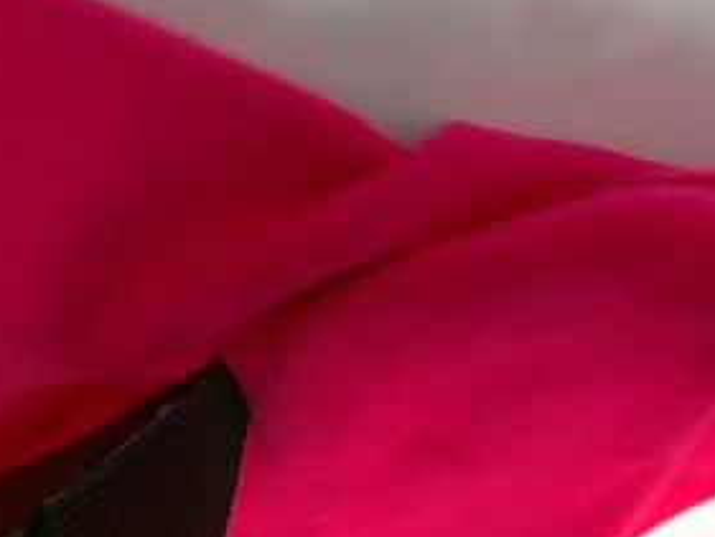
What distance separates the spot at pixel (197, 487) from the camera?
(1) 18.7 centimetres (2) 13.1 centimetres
2

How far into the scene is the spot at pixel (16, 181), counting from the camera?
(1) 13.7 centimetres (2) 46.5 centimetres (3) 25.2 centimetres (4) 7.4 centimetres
1

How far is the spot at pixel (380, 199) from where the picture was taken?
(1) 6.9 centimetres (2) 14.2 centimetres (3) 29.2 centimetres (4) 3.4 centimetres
2

